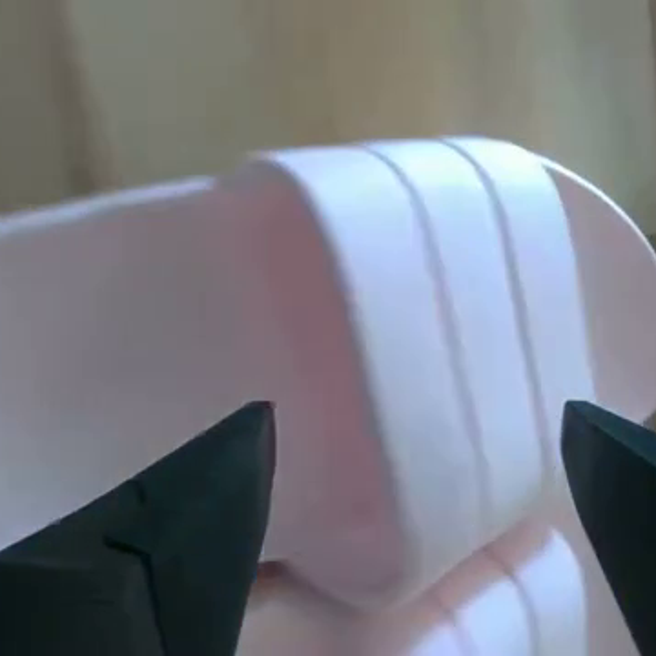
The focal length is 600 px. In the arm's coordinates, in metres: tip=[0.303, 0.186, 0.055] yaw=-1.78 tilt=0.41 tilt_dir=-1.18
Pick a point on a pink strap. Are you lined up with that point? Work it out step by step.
Pink strap: at (434, 328)
Where the gripper would land: (336, 363)
Offset right in the image ≈ 0.009 m
Offset up in the image ≈ 0.016 m
Image right, in the arm's axes = (cos(yaw), sin(yaw)) = (cos(-1.78), sin(-1.78)) = (-0.208, -0.978)
Image up, in the arm's axes = (-sin(yaw), cos(yaw)) = (0.978, -0.208)
Move = offset right × image right + offset up × image up = 0.009 × (-0.208, -0.978) + 0.016 × (0.978, -0.208) = (0.014, -0.012) m
New position = tip + move = (0.303, 0.186) + (0.014, -0.012) = (0.317, 0.174) m
Length of the move = √(0.014² + (-0.012)²) = 0.018 m
Lined up (within 0.02 m)? 0.018 < 0.02, so yes
